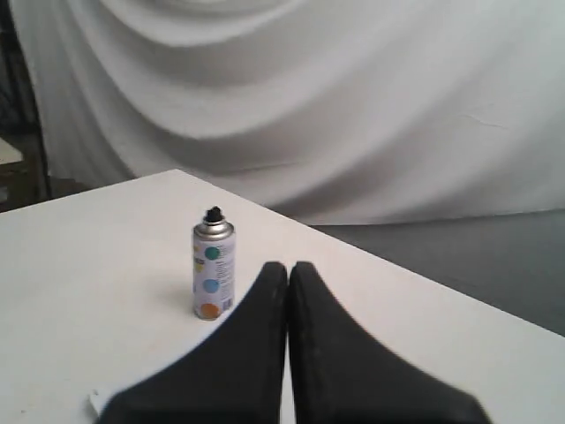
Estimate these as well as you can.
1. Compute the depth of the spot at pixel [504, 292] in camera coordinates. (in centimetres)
The spot at pixel [504, 292] is at a depth of 89.8cm.
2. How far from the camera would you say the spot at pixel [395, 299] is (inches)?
The distance from the camera to the spot at pixel [395, 299] is 26.5in.
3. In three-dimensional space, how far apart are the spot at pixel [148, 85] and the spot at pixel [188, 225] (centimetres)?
The vector from the spot at pixel [148, 85] to the spot at pixel [188, 225] has a length of 80.1cm.
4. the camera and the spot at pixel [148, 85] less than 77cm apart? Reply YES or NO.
NO
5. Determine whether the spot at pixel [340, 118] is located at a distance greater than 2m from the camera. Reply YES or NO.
NO
